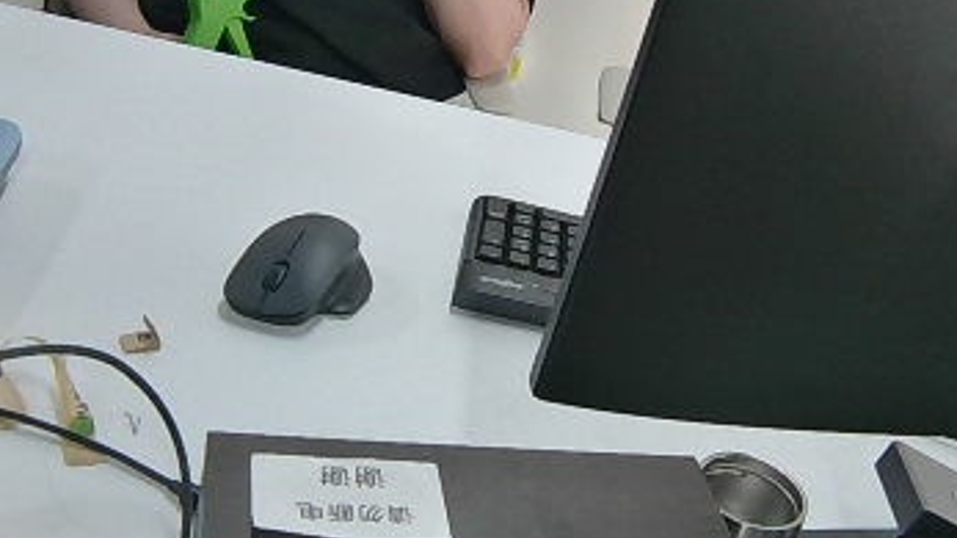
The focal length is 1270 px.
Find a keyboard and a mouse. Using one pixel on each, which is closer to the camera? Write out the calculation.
Keyboard: at (514, 255), depth ≈ 83.6 cm
Mouse: at (301, 269), depth ≈ 74.0 cm
Comparison: 74.0 < 83.6
Closer to the camera: mouse
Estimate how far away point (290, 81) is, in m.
1.030
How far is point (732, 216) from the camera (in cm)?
46.5
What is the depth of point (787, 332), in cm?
50.2
